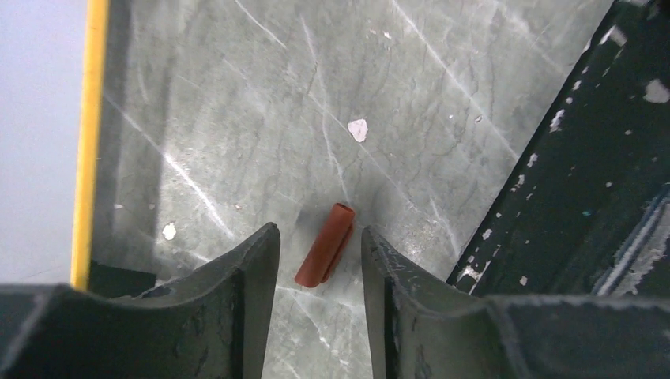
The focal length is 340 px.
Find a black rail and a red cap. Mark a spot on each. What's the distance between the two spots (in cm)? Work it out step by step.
Black rail: pixel (585, 158), depth ≈ 15.3 cm
Red cap: pixel (325, 254), depth ≈ 16.1 cm
Difference in the image plane ≈ 12.6 cm
Depth difference = 16.1 - 15.3 = 0.8 cm
Straight-line distance = √(difference in the image plane² + depth difference²) = √(12.6² + 0.8²) = 12.6 cm
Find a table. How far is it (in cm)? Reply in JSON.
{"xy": [442, 95], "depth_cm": 15.5}
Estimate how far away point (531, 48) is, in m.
0.149
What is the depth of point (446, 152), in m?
0.158
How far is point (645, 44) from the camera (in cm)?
14.5
